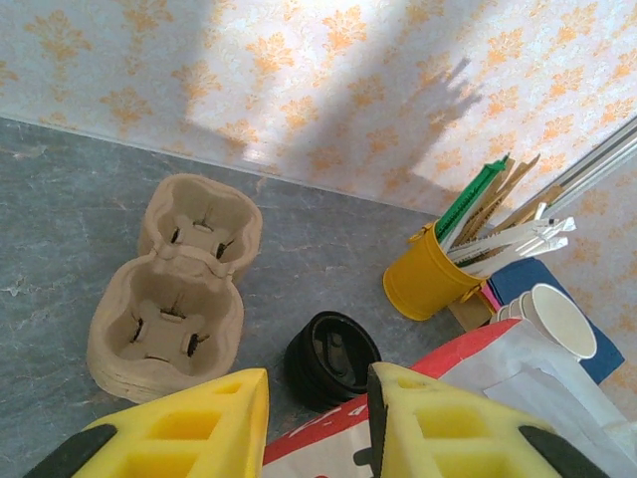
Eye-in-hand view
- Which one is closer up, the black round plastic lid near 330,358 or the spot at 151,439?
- the spot at 151,439
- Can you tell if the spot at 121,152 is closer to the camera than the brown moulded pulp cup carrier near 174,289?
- no
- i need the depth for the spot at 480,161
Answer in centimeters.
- 69.4 centimeters
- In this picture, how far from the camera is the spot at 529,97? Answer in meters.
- 0.595 meters
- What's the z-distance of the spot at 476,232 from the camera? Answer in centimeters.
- 52.3 centimeters
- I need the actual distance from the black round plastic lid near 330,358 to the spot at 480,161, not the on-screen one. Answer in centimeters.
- 48.9 centimeters
